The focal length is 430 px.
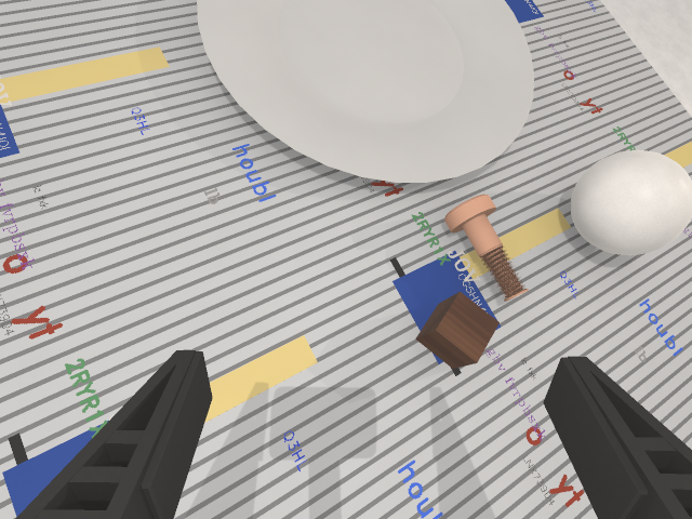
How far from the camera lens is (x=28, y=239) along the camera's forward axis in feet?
0.713

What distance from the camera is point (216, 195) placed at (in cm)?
24.9

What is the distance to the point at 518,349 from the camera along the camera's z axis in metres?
0.262

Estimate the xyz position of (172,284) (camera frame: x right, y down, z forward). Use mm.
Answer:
(-91, 13, 226)

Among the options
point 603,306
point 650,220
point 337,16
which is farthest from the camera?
point 337,16

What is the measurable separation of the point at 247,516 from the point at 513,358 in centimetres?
16.8

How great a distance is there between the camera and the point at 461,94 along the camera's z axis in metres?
0.315

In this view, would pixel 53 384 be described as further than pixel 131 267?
No

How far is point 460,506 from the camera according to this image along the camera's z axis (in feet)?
0.732

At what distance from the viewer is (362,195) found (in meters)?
0.272

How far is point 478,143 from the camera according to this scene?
292 mm

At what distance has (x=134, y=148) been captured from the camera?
247 millimetres

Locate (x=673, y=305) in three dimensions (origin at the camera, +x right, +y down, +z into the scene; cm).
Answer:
(22.8, 3.2, 30.2)

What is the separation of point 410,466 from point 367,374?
51mm

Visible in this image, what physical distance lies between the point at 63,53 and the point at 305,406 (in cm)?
24.8

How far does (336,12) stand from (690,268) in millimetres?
319

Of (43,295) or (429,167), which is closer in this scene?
(43,295)
